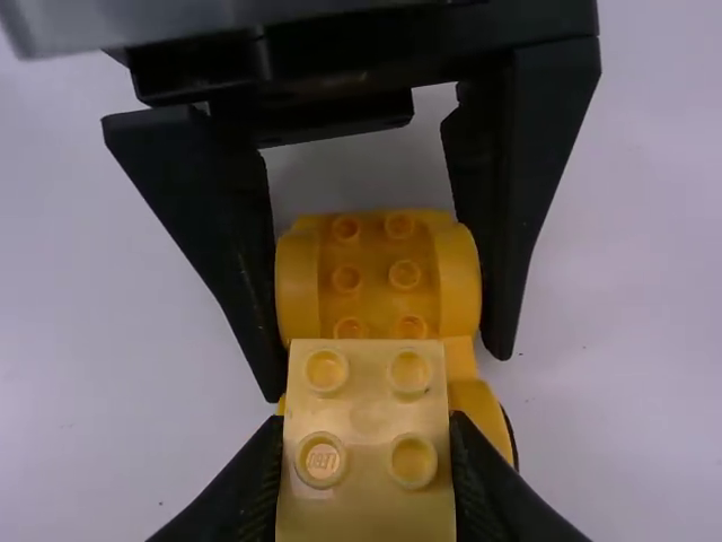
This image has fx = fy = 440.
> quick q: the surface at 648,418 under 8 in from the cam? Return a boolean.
True
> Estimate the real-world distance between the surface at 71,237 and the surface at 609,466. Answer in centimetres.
~19.4 cm
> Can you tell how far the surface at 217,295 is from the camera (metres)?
Approximately 0.105 m.
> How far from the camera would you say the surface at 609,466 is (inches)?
Depth: 5.1 in.
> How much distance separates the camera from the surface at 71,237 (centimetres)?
15.9 cm from the camera.
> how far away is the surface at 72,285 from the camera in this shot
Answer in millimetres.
I'd estimate 152 mm.
